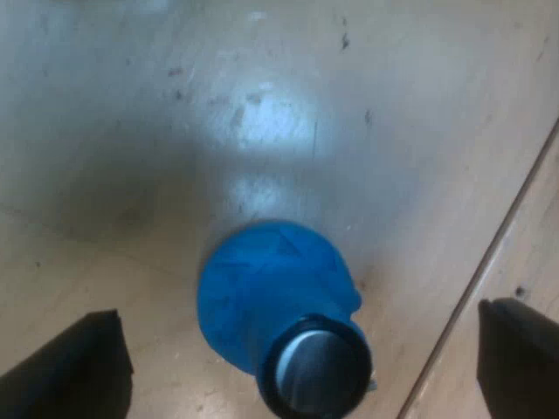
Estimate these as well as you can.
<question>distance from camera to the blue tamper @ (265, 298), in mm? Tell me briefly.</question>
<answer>The blue tamper @ (265, 298) lies at roughly 134mm from the camera.</answer>
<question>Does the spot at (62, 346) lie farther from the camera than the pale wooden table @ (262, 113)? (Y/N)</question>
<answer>N</answer>
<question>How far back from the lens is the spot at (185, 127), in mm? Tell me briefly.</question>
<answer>The estimated depth of the spot at (185, 127) from the camera is 167mm.</answer>
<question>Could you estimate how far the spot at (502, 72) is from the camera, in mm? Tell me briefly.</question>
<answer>Along the camera's viewing axis, the spot at (502, 72) is 182mm out.</answer>
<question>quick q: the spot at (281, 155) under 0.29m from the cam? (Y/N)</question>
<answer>Y</answer>
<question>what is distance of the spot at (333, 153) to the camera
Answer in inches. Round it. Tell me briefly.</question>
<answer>The estimated depth of the spot at (333, 153) from the camera is 7in.</answer>
